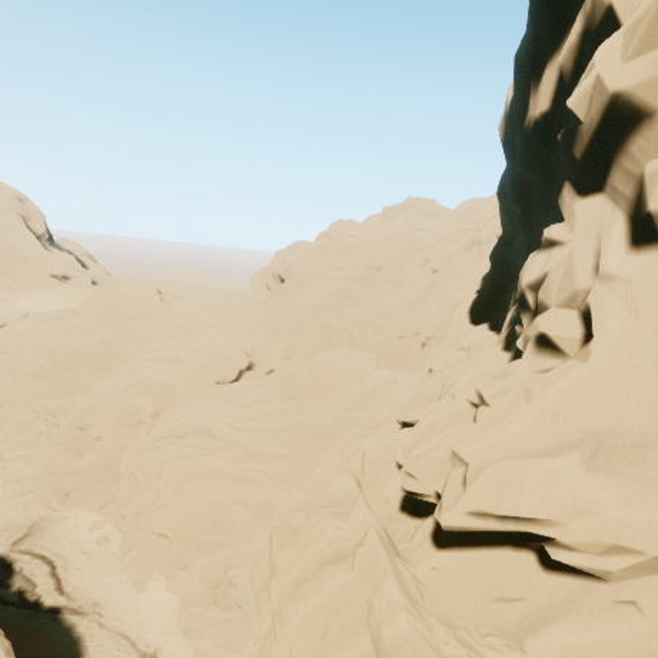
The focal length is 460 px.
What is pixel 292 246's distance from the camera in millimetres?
58819

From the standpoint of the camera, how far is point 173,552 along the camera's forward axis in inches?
1118

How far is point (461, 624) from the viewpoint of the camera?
324 inches

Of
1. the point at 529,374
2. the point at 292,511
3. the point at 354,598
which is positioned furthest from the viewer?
the point at 292,511

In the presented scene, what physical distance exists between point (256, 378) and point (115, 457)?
41.8 ft

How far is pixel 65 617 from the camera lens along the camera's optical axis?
26.8 metres

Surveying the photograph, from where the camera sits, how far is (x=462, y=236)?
137 ft

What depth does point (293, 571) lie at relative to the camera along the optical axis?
1048 cm

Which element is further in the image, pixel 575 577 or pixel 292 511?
pixel 292 511

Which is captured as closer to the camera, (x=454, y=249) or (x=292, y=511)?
(x=292, y=511)

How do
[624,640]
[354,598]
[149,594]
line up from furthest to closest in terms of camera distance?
[149,594], [354,598], [624,640]

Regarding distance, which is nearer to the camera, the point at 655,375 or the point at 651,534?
the point at 651,534

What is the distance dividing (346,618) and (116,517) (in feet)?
100

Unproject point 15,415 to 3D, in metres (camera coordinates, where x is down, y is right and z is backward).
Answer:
(7.98, -28.29, -42.15)

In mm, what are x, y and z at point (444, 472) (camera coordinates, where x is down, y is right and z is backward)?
(2941, 2356, -9044)

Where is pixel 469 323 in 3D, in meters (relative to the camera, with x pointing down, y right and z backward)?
(-0.14, 5.21, -16.66)

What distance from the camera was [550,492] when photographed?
6996 mm

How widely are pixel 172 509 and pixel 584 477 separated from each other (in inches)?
1083

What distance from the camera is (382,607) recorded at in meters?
7.80

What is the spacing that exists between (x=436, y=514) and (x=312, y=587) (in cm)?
384

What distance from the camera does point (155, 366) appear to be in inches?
1466

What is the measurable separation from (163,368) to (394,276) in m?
22.1

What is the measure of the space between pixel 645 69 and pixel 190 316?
44.9 metres
